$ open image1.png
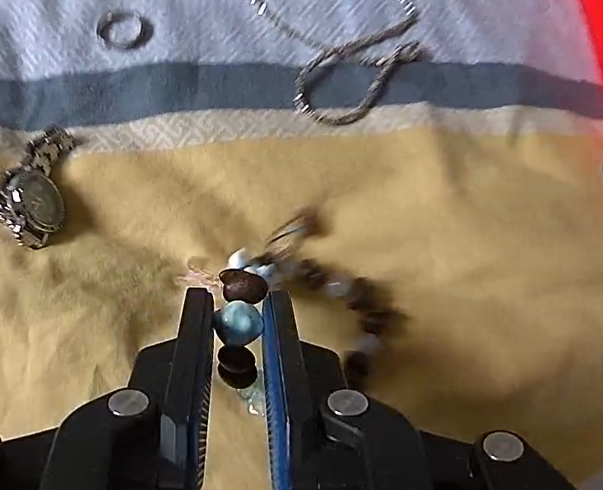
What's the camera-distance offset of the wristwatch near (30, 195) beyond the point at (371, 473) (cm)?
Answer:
8.6 centimetres
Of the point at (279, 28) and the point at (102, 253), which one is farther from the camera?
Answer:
The point at (279, 28)
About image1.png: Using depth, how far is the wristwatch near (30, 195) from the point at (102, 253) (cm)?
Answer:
3.4 centimetres
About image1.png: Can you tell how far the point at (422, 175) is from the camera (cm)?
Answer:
18.9 centimetres
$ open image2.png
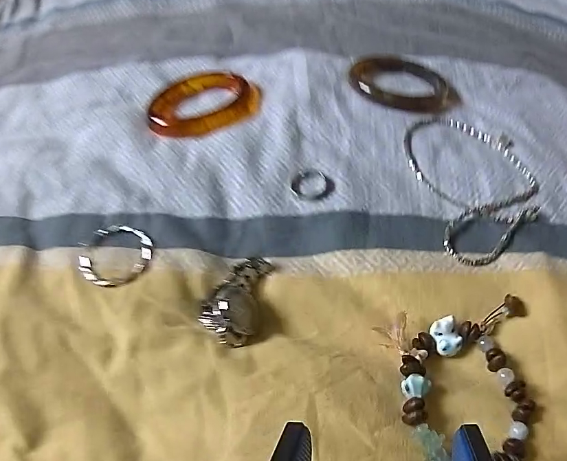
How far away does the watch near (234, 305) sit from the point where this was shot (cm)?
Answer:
18.7 centimetres
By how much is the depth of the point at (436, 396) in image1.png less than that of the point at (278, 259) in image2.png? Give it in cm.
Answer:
4.5 centimetres
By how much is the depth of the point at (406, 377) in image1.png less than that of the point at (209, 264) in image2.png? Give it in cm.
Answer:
4.5 centimetres
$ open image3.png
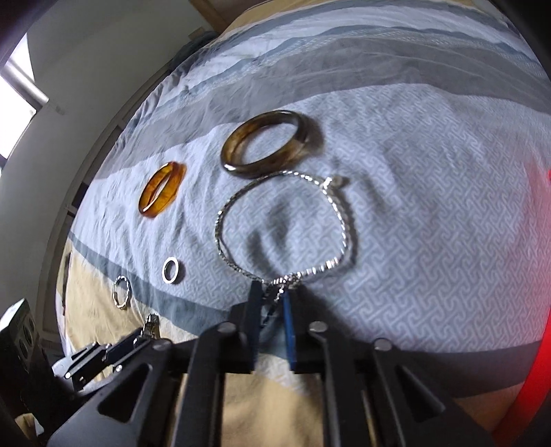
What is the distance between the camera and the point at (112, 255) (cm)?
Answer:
23.1 centimetres
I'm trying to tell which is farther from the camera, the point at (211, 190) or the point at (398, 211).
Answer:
The point at (211, 190)
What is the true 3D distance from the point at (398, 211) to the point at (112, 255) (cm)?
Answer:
32.0 centimetres
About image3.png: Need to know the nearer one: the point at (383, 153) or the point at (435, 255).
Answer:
The point at (435, 255)
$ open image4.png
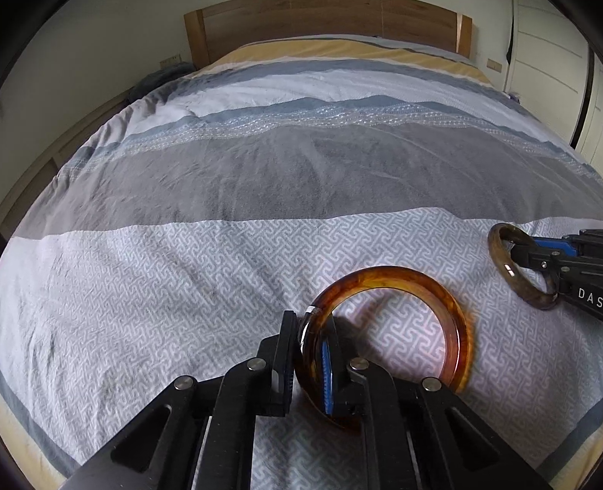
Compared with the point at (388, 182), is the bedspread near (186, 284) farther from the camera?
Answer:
No
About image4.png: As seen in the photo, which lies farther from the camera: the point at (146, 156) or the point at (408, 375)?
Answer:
The point at (146, 156)
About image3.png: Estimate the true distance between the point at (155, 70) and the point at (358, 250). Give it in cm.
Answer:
190.9 centimetres
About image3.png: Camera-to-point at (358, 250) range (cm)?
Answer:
9.5 centimetres
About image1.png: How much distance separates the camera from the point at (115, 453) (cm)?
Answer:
7.0 centimetres
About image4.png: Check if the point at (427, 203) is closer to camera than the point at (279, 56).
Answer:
Yes
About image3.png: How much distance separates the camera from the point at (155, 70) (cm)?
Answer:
111.2 centimetres
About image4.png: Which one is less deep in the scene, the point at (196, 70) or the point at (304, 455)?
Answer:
The point at (304, 455)
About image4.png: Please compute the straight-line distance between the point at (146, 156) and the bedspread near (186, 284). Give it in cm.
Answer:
23.8 centimetres
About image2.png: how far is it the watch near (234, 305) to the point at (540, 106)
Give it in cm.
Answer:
28.4 centimetres
